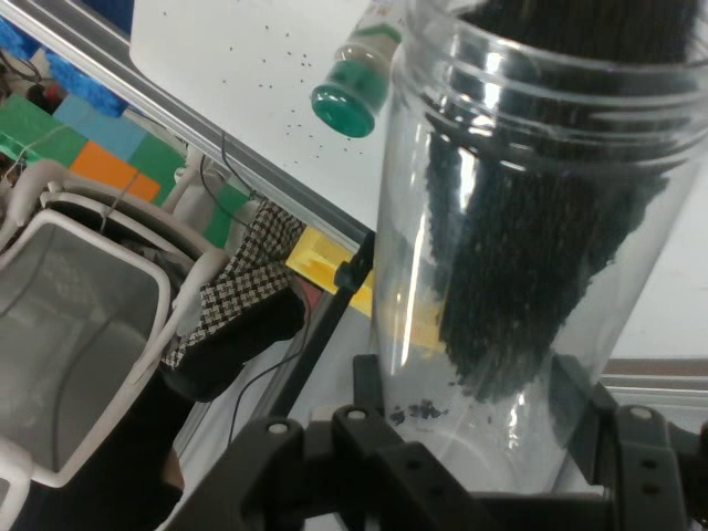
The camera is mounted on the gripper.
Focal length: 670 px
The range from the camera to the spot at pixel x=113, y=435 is 1.38m.
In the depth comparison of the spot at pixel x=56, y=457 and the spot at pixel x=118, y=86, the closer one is the spot at pixel x=118, y=86.
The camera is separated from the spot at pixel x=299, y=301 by 1.57m.
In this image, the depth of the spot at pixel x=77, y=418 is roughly 1.31m.
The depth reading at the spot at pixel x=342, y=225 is 0.95m.
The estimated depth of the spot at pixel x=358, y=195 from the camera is 0.69m.
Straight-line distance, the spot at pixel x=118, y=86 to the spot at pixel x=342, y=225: 0.34m.
